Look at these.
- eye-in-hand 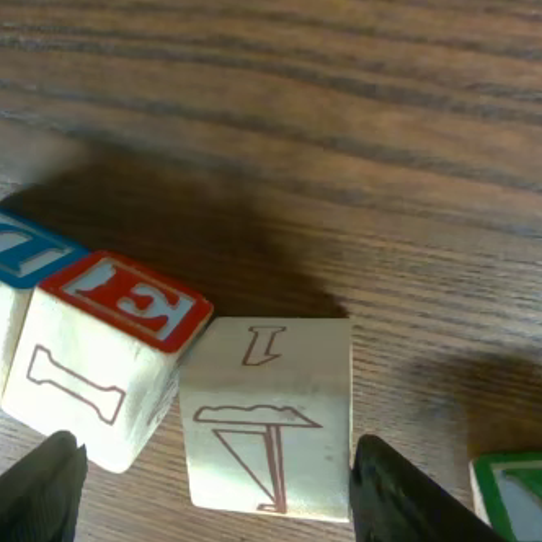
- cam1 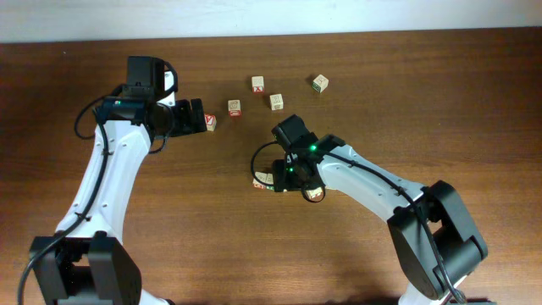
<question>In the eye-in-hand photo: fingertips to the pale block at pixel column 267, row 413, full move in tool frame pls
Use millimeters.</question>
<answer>10 to the right, 7 up, 4 forward</answer>
